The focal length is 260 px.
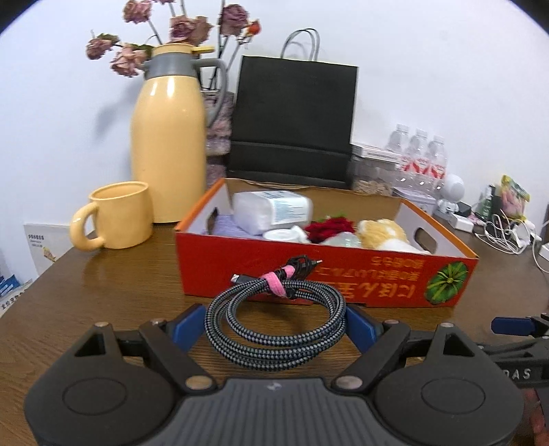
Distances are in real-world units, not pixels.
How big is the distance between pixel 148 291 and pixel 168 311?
4.3 cm

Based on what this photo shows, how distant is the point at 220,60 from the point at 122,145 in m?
0.44

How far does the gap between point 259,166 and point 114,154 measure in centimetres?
45.9

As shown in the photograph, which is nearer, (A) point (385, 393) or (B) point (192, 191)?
(A) point (385, 393)

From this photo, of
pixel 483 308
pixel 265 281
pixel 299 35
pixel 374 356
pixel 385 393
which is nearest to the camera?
pixel 385 393

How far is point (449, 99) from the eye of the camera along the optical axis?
0.52 metres

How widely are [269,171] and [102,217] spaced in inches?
13.98

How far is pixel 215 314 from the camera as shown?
5.72 inches

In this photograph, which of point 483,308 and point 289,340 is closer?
point 289,340

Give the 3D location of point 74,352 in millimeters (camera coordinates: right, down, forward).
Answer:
(-71, 37, 64)

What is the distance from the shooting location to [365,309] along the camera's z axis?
0.25m

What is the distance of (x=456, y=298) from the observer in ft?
0.82

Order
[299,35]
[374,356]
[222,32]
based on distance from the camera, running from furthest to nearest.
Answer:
1. [299,35]
2. [222,32]
3. [374,356]

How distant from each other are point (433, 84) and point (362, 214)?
1.636 ft

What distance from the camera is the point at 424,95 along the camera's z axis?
1.721 feet

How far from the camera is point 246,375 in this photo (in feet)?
0.55

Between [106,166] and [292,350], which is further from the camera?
[106,166]

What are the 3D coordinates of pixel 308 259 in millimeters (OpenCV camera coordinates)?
(27, 10, 210)

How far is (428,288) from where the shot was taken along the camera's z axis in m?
0.24

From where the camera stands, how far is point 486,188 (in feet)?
2.07

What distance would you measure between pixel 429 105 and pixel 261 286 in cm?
71.2

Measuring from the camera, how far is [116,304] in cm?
22.1

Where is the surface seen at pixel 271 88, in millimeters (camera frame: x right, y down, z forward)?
(-8, -333, 459)
